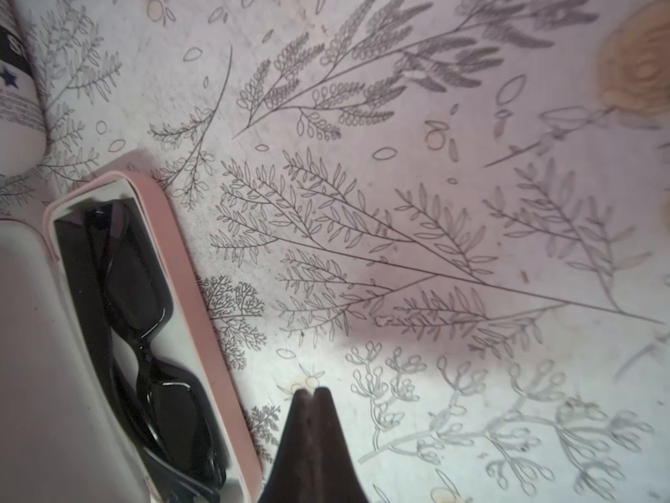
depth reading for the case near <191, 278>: 12.2 cm
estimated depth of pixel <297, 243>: 11.8 cm
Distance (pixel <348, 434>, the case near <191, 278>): 9.8 cm
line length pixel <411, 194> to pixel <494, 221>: 3.1 cm
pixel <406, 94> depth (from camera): 10.4 cm
